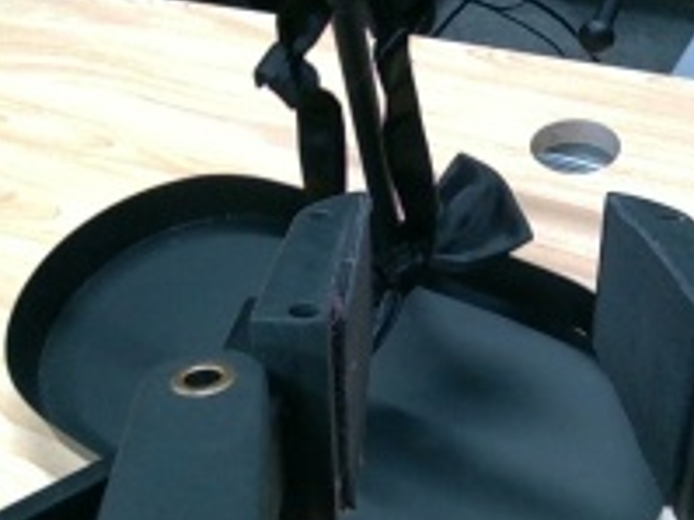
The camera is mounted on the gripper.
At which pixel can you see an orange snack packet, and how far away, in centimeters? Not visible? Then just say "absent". absent
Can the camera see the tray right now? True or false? true
